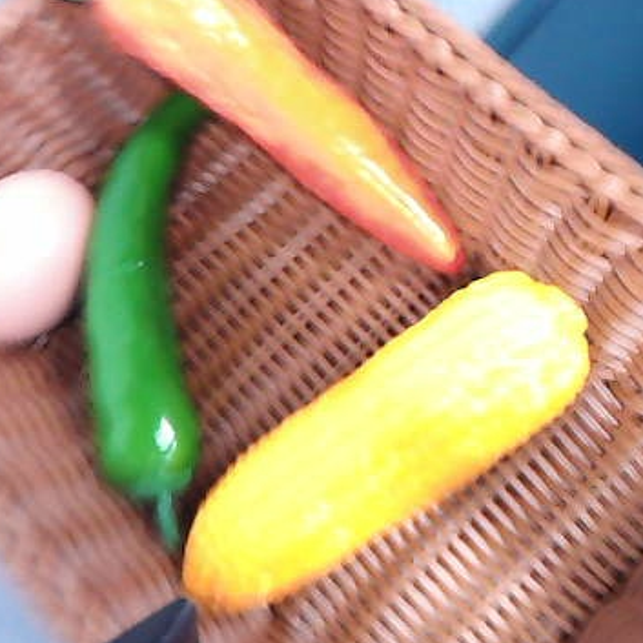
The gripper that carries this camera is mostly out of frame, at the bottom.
TCP lateral offset to the corn at x=387, y=436 = left by 1.2 cm
end effector approach distance the corn at x=387, y=436 = 10.6 cm
